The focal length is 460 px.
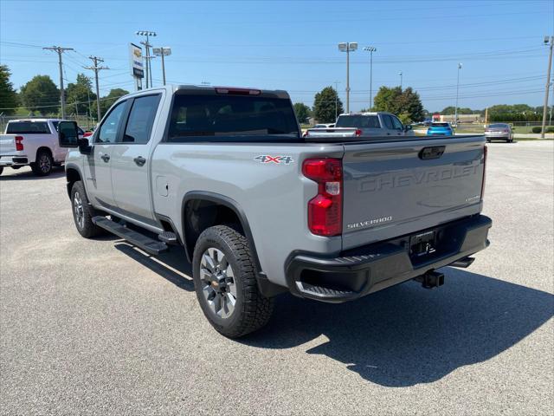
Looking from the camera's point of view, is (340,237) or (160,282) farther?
(160,282)

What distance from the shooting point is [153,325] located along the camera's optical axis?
13.3 ft

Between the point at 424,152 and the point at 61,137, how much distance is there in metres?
4.76

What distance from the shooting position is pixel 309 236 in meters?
2.91

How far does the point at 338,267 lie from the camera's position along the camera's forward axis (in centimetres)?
285

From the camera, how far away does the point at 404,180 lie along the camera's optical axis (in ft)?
10.6

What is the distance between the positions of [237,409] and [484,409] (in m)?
1.52

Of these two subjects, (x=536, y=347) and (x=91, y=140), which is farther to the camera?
(x=91, y=140)

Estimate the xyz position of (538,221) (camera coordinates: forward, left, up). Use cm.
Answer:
(773, -441, -23)

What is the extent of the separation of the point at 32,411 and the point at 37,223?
6.25m

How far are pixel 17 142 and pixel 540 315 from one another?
15822mm

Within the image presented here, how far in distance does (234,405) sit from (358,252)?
4.12 feet

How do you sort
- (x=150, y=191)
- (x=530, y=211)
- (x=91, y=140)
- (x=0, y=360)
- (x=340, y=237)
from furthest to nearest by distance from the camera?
1. (x=530, y=211)
2. (x=91, y=140)
3. (x=150, y=191)
4. (x=0, y=360)
5. (x=340, y=237)

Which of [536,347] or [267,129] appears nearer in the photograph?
[536,347]

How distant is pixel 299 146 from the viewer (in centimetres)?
291

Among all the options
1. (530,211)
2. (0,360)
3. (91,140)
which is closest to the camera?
(0,360)

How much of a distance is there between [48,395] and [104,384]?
0.34 metres

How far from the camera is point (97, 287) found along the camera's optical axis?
5031 millimetres

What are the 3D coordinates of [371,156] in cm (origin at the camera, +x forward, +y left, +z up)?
(300, -62, 34)

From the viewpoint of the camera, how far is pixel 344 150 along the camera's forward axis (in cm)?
285

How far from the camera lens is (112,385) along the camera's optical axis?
3139 mm

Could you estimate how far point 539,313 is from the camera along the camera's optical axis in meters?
4.20

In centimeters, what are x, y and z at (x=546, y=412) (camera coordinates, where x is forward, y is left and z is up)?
(279, -164, -124)
